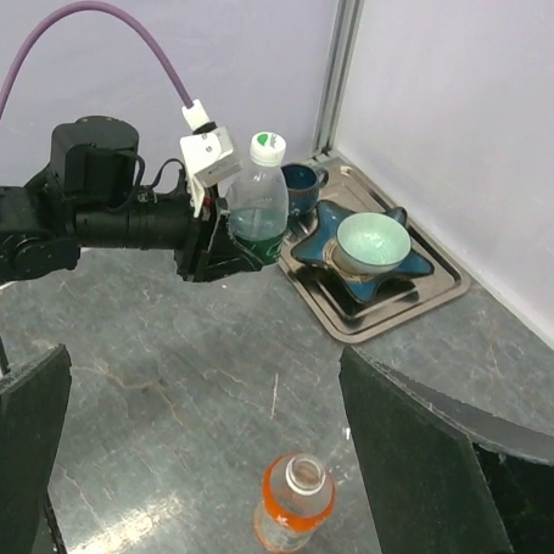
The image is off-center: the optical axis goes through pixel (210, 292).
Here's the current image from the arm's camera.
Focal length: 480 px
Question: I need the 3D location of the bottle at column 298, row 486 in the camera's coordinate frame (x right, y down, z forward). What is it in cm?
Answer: 6.9, 15.3, 37.4

